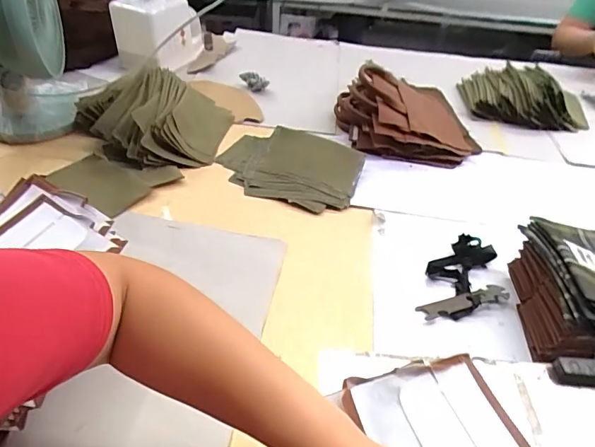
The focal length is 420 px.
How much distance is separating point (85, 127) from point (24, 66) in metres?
0.148

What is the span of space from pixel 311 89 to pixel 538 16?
1.410 m

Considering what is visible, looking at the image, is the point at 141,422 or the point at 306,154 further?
the point at 306,154

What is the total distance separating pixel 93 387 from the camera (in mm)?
465

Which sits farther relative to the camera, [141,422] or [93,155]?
[93,155]

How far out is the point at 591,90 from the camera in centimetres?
109.3

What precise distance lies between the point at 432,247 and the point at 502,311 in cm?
13.7

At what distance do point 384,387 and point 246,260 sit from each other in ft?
1.266

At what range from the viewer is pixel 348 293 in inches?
23.85

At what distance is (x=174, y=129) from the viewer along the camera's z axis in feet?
2.739

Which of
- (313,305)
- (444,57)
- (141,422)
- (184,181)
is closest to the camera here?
(141,422)

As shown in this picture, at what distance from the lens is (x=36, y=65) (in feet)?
2.622

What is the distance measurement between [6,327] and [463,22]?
7.786ft

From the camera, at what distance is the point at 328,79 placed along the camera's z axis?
1145 mm

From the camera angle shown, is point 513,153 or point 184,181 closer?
point 184,181

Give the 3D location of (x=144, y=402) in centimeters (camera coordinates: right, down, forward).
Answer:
(-16.9, 19.7, 46.1)

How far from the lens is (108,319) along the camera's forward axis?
281 millimetres

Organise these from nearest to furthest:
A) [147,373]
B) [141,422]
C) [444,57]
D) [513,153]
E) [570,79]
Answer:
[147,373], [141,422], [513,153], [570,79], [444,57]

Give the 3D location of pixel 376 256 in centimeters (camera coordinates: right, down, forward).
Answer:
(12.5, 5.2, 65.7)

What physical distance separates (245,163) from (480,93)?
2.008ft

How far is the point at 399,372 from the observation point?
1.145ft

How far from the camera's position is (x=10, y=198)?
1.668ft

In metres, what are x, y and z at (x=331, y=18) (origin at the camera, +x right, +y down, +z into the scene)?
(0.182, -1.110, 2.269)
